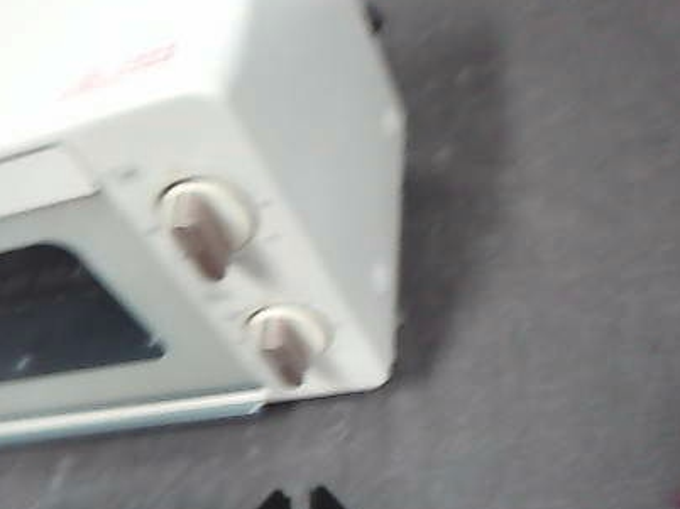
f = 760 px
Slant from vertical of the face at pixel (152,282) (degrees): 2°
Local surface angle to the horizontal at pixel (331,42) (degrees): 89°
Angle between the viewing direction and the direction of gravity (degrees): 49°
